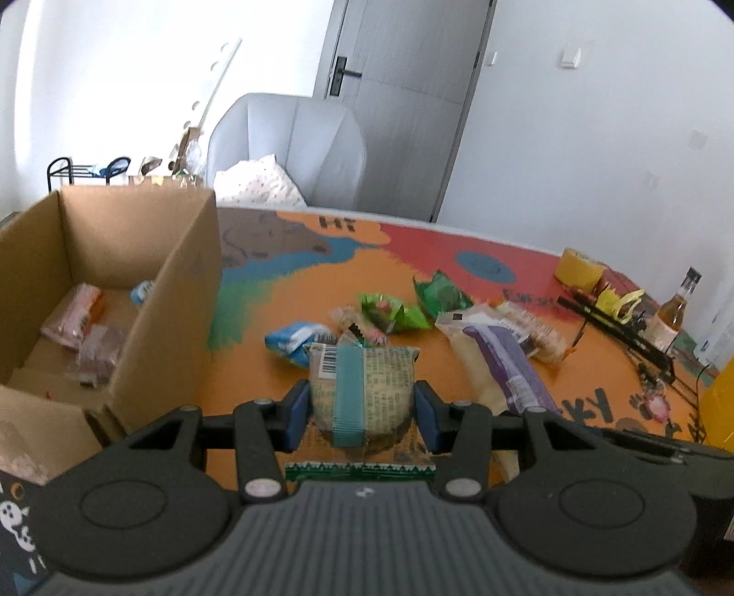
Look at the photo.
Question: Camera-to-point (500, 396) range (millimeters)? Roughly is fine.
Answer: roughly 185 millimetres

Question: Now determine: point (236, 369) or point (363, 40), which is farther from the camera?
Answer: point (363, 40)

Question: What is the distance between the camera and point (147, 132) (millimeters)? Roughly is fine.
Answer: roughly 1272 millimetres

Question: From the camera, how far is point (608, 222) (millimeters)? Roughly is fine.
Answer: roughly 809 millimetres

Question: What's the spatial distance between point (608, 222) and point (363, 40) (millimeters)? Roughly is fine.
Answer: roughly 1518 millimetres

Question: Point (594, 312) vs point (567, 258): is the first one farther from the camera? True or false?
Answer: false

